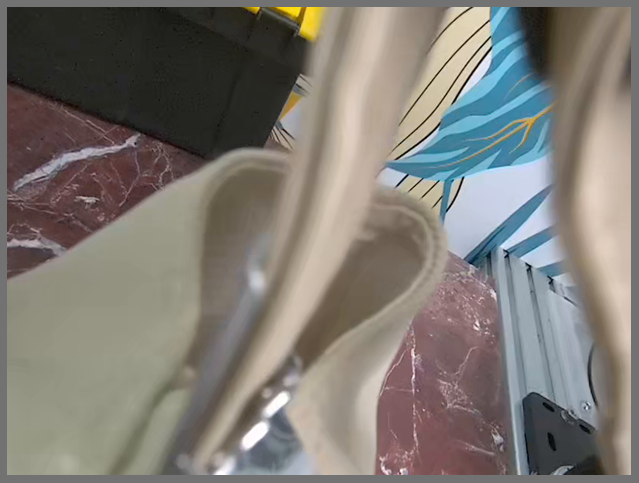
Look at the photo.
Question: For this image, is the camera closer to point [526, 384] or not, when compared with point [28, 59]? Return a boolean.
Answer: False

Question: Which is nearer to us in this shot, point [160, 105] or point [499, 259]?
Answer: Point [160, 105].

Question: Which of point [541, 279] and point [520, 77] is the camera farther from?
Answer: Point [541, 279].

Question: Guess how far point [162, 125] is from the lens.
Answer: Around 429 mm.

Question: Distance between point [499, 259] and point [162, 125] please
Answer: Around 390 mm.

